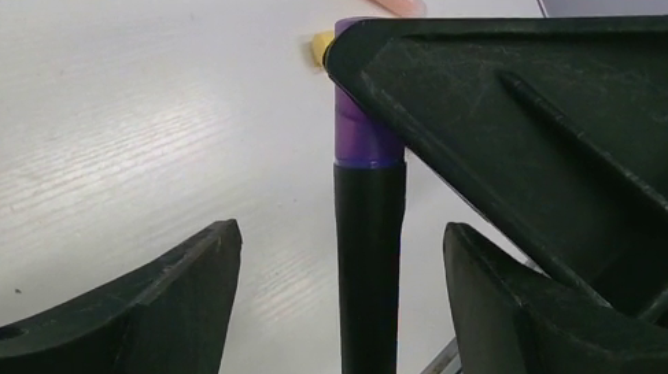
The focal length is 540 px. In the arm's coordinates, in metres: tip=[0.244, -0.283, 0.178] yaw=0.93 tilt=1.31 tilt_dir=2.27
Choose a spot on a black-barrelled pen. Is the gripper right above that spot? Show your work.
Black-barrelled pen: at (371, 317)
Going straight down, the gripper lands at: (340, 231)
Gap right in the image ≈ -0.009 m, after correcting for the viewing angle (in raw pixels, the point is right of the landing spot)
Gap up in the image ≈ -0.025 m
Image right, in the arm's axes = (cos(yaw), sin(yaw)) = (cos(0.93), sin(0.93)) = (0.598, 0.802)
Image up, in the arm's axes = (-sin(yaw), cos(yaw)) = (-0.802, 0.598)
Move = gap right × image right + gap up × image up = -0.009 × (0.598, 0.802) + (-0.025) × (-0.802, 0.598) = (0.015, -0.022) m
New position = tip + move = (0.244, -0.283) + (0.015, -0.022) = (0.259, -0.305) m
Distance to move = √(0.015² + (-0.022)²) = 0.027 m
Lined up (within 0.02 m)? 0.027 ≥ 0.02, so no
